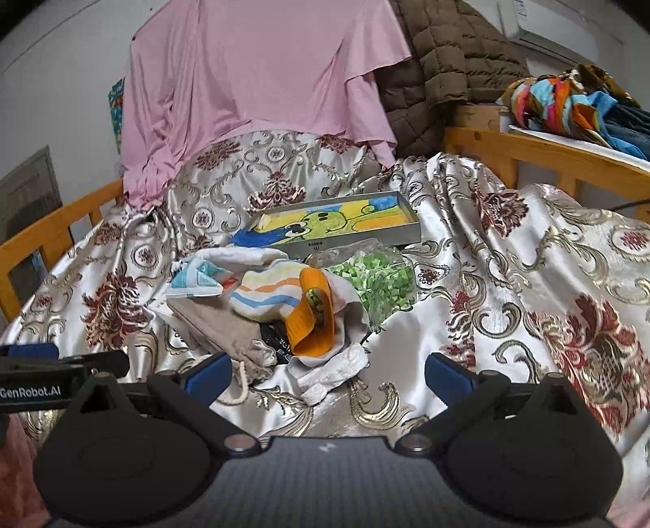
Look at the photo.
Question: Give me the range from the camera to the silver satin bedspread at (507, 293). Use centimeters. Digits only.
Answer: 30.8

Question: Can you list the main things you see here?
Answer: patterned bedspread, pile of small cloths, boxed cartoon picture, bag of green pieces, pink sheet, brown quilted item, wooden bed frame, black gripper

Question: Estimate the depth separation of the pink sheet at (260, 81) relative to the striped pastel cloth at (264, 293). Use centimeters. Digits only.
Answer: 64.8

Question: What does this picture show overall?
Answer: A black gripper faces a bed with a shiny patterned cover, on which lie a heap of small cloths, a clear bag of green pieces and a flat box with a yellow cartoon dog on it.

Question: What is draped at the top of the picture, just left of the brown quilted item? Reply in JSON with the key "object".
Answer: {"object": "pink sheet"}

